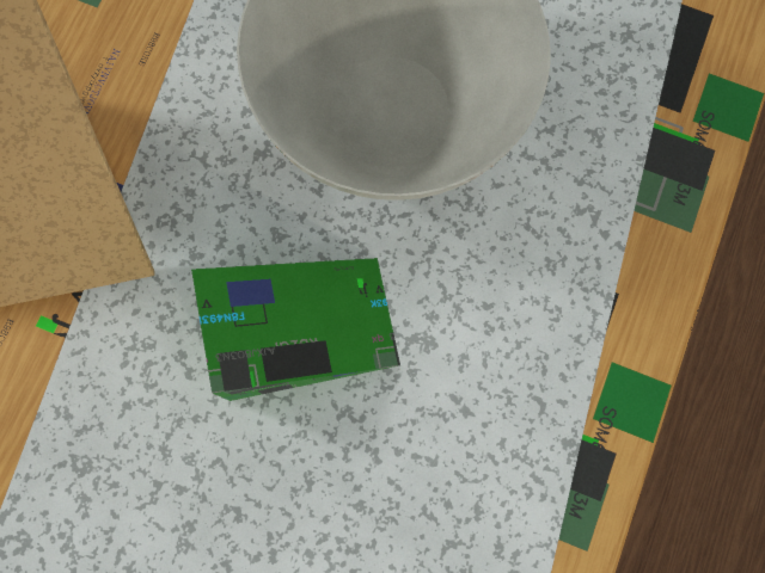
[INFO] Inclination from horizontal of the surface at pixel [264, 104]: 66°
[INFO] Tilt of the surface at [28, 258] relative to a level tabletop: 59°
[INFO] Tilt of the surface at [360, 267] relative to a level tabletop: 29°
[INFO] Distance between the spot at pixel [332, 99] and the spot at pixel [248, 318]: 13.8cm
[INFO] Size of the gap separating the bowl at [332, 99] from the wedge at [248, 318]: 4.0cm
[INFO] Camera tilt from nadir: 12°
